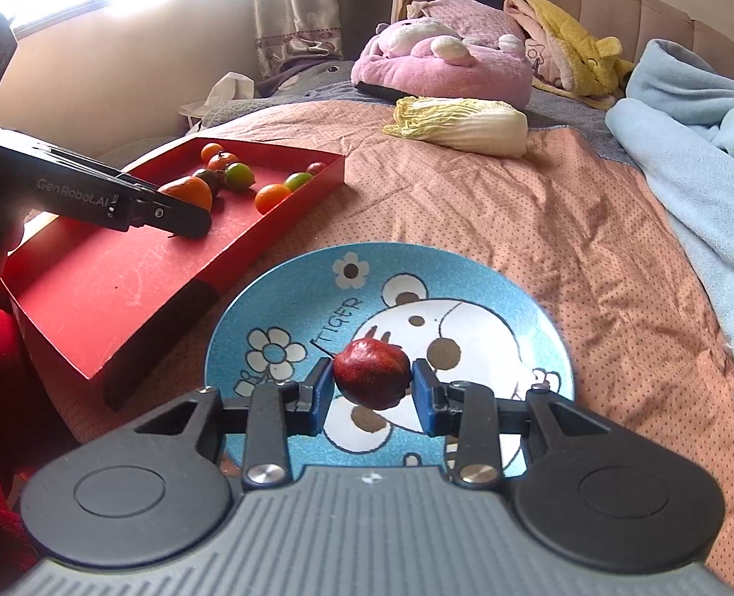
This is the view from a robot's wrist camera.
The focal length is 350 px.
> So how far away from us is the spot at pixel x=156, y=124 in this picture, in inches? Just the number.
45.0
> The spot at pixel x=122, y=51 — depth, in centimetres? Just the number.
85.4
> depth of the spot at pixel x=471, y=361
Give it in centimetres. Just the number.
21.5
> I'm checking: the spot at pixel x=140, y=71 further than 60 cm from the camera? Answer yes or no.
yes
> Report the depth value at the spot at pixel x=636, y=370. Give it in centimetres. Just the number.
19.2
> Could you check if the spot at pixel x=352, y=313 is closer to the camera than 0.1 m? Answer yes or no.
no
